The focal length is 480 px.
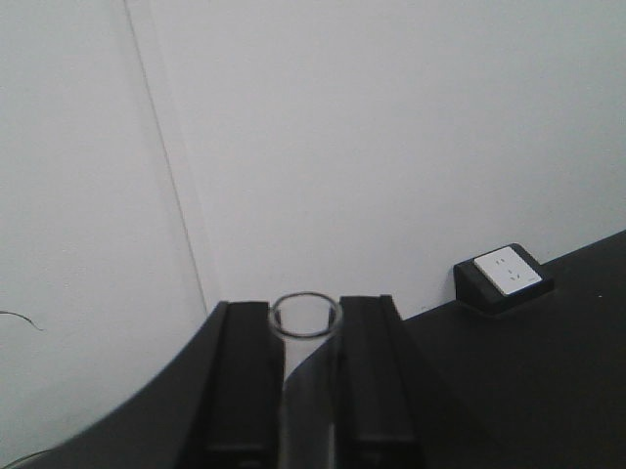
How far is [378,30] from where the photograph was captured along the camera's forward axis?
737 mm

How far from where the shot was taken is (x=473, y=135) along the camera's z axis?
2.773 ft

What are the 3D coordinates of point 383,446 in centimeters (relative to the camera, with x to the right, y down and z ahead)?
(1.3, 3.6, 7.5)

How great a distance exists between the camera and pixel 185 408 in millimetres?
74

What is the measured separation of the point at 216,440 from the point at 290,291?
678 mm

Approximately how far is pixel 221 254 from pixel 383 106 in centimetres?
34.1

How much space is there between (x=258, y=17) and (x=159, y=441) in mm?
666

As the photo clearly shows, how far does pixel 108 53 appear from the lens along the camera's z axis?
1.937 ft

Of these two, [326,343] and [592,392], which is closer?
[326,343]

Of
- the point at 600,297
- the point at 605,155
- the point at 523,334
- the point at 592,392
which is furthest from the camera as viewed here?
the point at 605,155

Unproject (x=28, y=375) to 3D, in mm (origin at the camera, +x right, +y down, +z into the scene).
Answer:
(-345, 204, 614)

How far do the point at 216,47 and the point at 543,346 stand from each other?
0.632 meters

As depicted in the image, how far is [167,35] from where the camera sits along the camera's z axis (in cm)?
61.5

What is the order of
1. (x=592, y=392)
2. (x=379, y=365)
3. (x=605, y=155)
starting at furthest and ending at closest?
(x=605, y=155), (x=592, y=392), (x=379, y=365)

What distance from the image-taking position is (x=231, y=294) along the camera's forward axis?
71.5cm

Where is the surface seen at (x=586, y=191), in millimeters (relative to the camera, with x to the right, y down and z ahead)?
(576, -45, 989)

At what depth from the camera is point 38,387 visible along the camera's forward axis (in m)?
0.622

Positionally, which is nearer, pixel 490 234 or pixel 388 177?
pixel 388 177

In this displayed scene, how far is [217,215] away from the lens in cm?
68.0

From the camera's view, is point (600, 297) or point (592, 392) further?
point (600, 297)

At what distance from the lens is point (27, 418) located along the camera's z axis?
0.623 m

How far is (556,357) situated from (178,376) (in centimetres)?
73.7

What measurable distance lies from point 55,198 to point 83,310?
14.9 centimetres
